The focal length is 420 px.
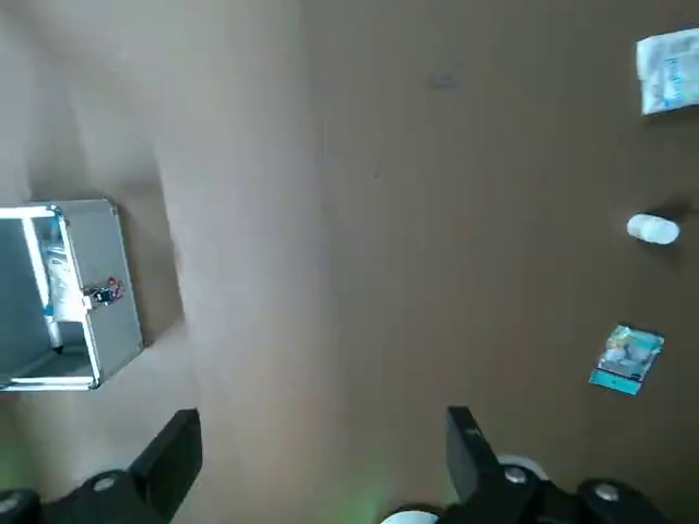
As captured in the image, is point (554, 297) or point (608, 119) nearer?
point (608, 119)

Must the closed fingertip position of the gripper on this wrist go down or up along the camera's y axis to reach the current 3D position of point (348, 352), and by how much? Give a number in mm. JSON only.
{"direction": "down", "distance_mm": 82}

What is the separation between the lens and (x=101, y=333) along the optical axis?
57.6 cm

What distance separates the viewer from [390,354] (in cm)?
65.3

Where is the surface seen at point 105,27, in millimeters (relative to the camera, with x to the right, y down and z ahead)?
(-334, -321, 570)

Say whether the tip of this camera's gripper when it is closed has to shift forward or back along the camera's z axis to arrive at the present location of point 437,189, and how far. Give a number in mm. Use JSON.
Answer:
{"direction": "forward", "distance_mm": 431}

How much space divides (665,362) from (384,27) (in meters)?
0.624

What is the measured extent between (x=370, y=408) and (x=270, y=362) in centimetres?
17.7

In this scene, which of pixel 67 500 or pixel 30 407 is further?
pixel 30 407

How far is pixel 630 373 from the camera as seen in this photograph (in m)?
0.626

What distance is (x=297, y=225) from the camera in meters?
0.614

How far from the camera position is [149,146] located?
1.983ft

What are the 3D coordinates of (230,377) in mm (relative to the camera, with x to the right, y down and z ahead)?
(-195, 185, 687)

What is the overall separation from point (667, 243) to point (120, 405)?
88.6 centimetres

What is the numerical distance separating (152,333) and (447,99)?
0.569 meters

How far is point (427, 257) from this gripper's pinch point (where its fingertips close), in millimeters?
475

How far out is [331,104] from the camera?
56.9 cm

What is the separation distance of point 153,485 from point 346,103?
0.537m

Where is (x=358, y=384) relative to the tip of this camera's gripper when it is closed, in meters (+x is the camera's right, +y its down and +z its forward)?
(0.021, 0.138, 0.516)

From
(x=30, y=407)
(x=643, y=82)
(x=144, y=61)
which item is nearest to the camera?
(x=643, y=82)

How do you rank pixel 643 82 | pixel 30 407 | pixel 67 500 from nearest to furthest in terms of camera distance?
1. pixel 67 500
2. pixel 643 82
3. pixel 30 407

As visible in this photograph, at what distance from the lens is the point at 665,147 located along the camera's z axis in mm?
551

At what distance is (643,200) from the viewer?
56.9 cm

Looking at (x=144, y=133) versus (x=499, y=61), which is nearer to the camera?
(x=499, y=61)

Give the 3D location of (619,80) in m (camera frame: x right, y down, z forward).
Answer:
(0.343, -0.235, 0.535)

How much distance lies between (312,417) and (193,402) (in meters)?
0.202

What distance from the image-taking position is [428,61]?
21.54 inches
